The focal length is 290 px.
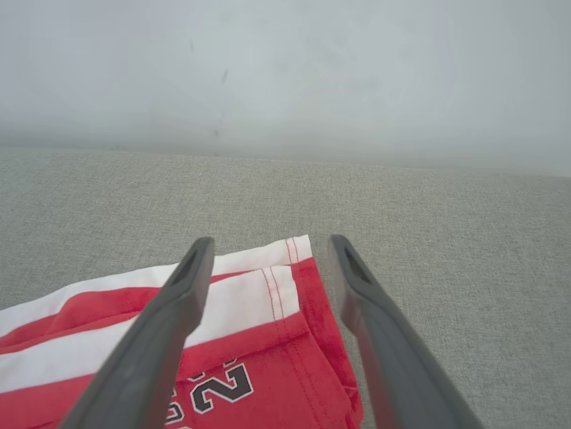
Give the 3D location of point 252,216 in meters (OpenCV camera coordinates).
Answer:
(-0.027, 0.002, 0.243)

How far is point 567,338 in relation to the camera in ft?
0.595

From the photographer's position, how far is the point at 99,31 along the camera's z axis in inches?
13.62

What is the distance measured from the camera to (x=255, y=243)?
22.4cm

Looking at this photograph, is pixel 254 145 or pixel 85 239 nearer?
pixel 85 239

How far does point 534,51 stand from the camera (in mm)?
308

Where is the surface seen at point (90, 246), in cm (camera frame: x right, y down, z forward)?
(-15.4, 2.6, 22.5)

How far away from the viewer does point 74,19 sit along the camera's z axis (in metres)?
0.338

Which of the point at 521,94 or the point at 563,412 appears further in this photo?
the point at 521,94

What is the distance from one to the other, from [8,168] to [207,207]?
22.7 centimetres

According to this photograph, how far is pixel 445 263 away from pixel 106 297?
0.790 ft

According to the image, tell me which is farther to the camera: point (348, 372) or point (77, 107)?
point (77, 107)

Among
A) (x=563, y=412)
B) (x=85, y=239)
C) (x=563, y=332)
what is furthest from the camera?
(x=85, y=239)

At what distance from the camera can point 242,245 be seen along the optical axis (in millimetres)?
224

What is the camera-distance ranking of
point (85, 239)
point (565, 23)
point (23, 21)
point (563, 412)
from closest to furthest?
point (563, 412) → point (85, 239) → point (565, 23) → point (23, 21)

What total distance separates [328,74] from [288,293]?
282mm

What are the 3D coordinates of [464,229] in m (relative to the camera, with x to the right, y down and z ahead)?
(0.144, 0.012, 0.234)

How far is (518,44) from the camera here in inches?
12.05

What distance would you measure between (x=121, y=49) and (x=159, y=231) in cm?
26.9

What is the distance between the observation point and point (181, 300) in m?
0.079

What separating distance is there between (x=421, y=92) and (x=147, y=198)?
0.330 meters

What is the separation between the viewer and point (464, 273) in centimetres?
21.0

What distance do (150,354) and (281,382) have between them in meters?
0.115
